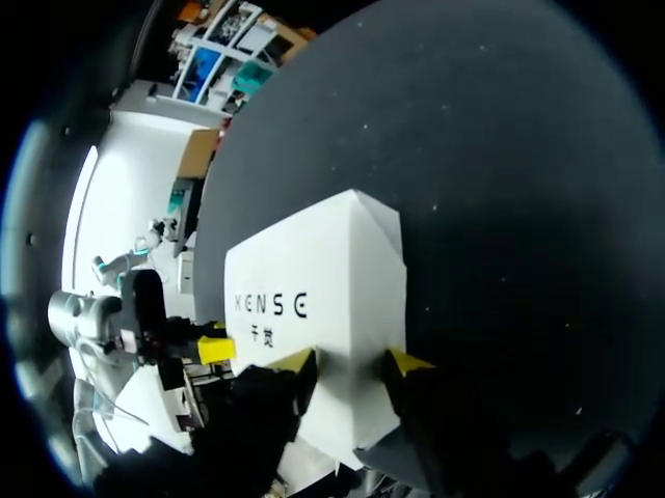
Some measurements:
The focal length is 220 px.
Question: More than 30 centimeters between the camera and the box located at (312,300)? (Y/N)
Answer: N.

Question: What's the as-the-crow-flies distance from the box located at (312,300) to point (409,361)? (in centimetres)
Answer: 5.9

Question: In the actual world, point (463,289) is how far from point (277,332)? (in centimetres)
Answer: 11.8

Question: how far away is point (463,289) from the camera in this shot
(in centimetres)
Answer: 10.5

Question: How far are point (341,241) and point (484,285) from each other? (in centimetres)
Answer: 7.8

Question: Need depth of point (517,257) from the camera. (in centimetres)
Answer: 8.6

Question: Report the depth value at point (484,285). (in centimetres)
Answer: 9.8

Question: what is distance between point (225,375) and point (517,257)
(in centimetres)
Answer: 281.7

